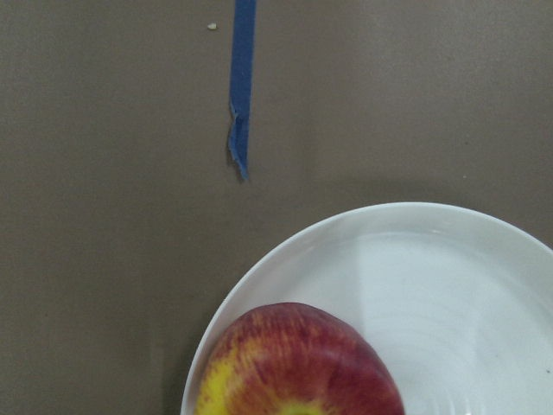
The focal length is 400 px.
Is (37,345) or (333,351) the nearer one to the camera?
(333,351)

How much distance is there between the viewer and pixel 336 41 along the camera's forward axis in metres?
0.186

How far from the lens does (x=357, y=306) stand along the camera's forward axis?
0.175m

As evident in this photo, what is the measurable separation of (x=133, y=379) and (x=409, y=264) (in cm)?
13.1

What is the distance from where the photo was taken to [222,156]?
0.597 ft

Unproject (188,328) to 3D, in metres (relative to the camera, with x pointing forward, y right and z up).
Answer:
(0.178, -0.039, -0.053)

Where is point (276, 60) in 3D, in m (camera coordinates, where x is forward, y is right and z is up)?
(0.185, 0.000, 0.069)

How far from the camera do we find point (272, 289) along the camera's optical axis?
0.169 m

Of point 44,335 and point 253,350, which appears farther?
point 44,335

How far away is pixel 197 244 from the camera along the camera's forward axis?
18.0cm

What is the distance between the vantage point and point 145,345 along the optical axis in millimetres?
177

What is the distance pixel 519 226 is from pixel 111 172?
0.186 meters

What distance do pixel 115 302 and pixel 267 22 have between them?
0.144m

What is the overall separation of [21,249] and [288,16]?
16.0 cm

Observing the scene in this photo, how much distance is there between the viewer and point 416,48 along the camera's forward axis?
0.612ft

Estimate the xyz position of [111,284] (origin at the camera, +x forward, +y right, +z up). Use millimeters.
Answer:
(178, -73, -33)

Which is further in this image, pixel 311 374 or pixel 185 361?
pixel 185 361

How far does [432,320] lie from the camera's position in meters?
0.176

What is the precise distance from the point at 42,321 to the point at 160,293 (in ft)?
0.173

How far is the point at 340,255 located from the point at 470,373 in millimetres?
77

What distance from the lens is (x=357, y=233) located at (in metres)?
0.172
